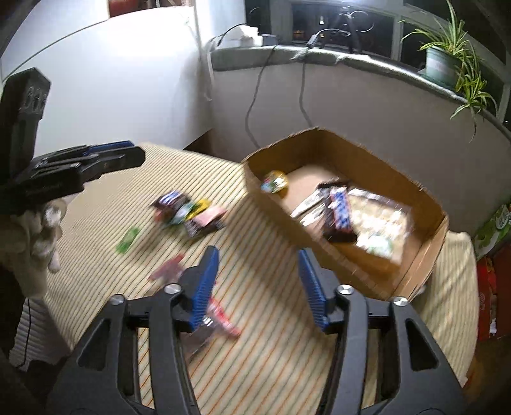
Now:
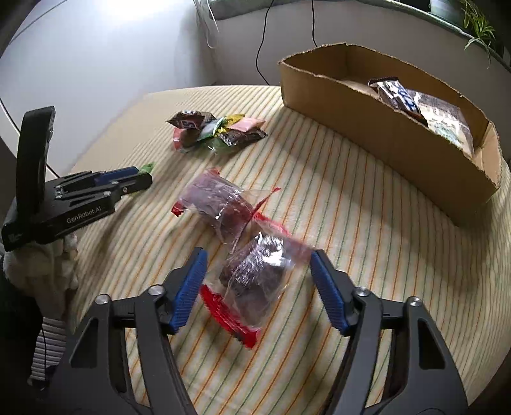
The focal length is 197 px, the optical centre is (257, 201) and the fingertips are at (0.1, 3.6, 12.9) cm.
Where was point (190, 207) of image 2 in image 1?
[160, 278]
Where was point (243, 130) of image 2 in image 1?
[205, 222]
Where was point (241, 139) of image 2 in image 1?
[204, 228]
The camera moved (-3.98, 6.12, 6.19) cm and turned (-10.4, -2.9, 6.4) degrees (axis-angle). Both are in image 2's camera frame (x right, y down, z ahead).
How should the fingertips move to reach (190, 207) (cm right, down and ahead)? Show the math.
Same point in image 1: (160, 278)
Lens distortion: too large to triangulate
Depth ≈ 13.3 cm
Right of the camera ≈ -4.7 cm
Down from the camera ≈ 0.5 cm
Offset = (right, down, depth) - fingertips = (-4.7, 0.5, 13.3) - (0.1, 3.6, 12.9) = (-4.8, -3.1, 0.4) cm
Between the fingers? no
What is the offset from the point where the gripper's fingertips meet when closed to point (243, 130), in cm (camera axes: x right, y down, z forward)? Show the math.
Same point in image 1: (205, 222)
Lens distortion: too large to triangulate
Depth ≈ 18.9 cm
Right of the camera ≈ -1.4 cm
Down from the camera ≈ -7.1 cm
Offset = (right, down, depth) - fingertips = (-1.4, -7.1, 18.9) - (0.1, 3.6, 12.9) = (-1.5, -10.7, 6.0) cm
Between the fingers? no
